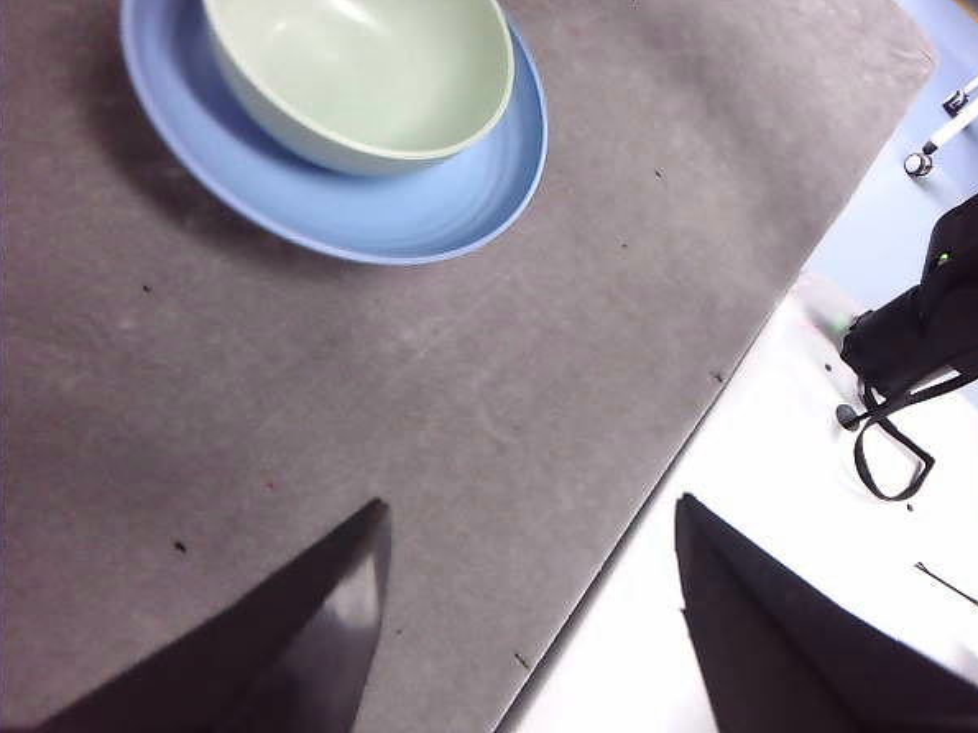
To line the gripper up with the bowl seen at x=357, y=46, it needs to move 4 inches left.
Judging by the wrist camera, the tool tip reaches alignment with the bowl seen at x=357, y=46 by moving up.
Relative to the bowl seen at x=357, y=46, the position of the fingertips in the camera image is lower.
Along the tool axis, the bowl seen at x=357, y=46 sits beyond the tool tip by 15 inches.
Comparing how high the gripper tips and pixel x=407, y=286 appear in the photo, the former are lower.
